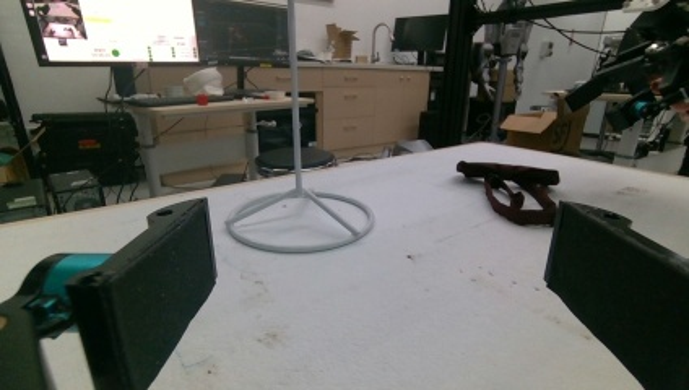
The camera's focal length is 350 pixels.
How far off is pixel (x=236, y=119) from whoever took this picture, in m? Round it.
2.38 metres
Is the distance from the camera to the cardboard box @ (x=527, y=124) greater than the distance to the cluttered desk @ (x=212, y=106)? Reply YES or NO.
YES
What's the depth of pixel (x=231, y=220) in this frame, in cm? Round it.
33 centimetres
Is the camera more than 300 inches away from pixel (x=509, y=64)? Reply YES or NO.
NO
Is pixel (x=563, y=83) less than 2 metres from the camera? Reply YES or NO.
NO
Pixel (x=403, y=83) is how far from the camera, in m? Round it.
3.43 metres
